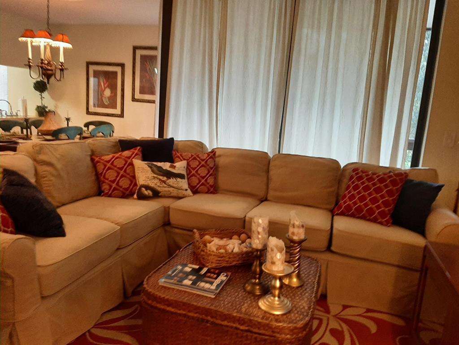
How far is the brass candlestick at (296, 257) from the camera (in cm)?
165.4
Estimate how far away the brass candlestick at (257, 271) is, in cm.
156.9
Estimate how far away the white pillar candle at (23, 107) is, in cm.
526.8
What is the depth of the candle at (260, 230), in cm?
154.2
